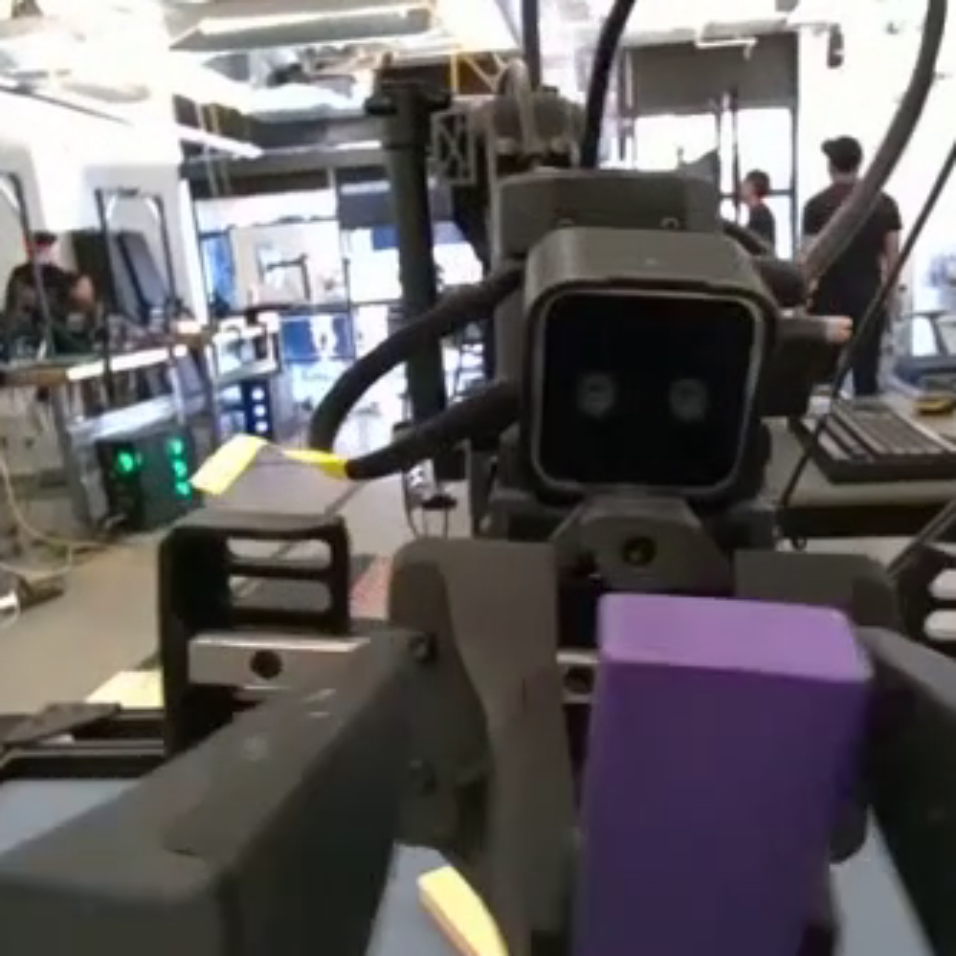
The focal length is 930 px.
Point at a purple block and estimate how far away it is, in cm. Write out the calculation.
Location: (719, 762)
Endpoints: (583, 809), (829, 830)
Apparent span = sqrt((829 - 583)**2 + (830 - 809)**2) = 247 px
Actual span ~ 2.4 cm
Depth = focal length * actual span / apparent span = 930 * 2.4 / 247 = 9.0 cm
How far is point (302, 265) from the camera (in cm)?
533.8
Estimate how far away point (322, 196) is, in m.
5.30
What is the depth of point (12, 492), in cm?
437.0
